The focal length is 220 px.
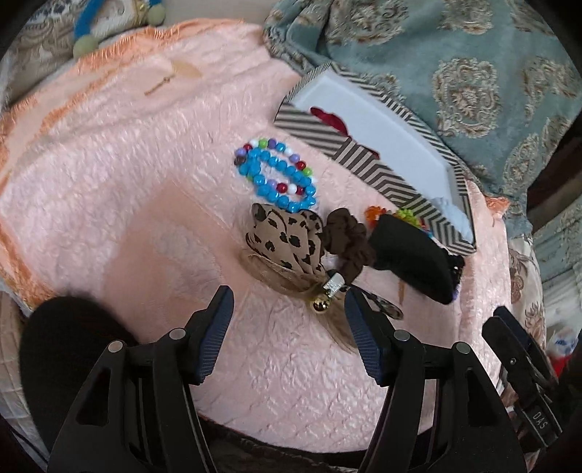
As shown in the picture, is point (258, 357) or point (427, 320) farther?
point (427, 320)

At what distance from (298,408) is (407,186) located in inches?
9.38

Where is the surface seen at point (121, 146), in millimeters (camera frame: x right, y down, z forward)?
(-129, -71, 128)

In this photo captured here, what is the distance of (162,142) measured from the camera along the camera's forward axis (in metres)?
0.146

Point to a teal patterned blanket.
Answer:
(455, 55)

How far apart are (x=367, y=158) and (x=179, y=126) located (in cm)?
18.4

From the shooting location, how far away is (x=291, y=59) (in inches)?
12.47

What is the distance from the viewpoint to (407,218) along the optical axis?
24.2 centimetres

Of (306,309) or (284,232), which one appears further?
(306,309)

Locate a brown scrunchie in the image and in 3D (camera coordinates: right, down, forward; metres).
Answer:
(346, 240), at (0.045, 0.002, 0.172)

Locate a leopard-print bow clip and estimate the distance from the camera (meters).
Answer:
[287,240], 0.132 meters

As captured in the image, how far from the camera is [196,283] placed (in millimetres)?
135

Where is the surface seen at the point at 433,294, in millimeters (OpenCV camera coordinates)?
(143, 55, 183)

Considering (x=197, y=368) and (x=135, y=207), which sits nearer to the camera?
(x=197, y=368)

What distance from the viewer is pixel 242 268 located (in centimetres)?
15.0

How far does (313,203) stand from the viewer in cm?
18.7

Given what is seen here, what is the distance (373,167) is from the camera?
8.67 inches

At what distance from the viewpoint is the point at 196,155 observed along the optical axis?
0.168 meters

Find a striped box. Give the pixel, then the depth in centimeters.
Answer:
(367,171), 22.8 centimeters

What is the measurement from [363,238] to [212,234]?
11.8 cm

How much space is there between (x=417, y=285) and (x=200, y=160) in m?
0.231
